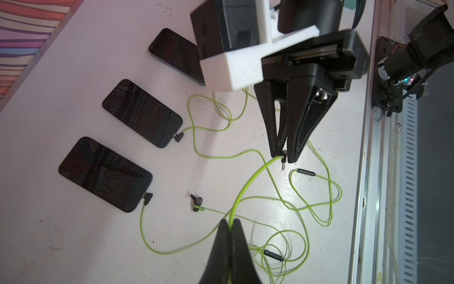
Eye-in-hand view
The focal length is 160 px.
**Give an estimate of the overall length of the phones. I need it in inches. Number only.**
5.9

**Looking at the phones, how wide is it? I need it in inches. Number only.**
2.8

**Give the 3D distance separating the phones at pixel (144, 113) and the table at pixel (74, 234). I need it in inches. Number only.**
8.6

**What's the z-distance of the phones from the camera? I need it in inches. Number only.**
12.3

